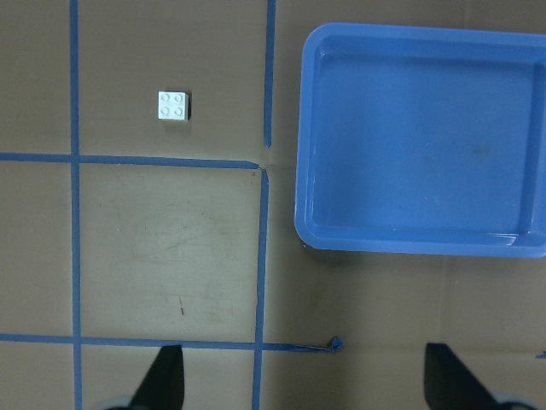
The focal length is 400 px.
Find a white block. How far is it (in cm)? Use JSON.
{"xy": [173, 102], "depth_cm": 47.6}
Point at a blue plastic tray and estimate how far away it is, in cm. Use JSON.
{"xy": [421, 147], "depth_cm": 50.2}
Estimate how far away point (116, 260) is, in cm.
51.4
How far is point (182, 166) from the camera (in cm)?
50.2
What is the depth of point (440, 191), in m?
0.51
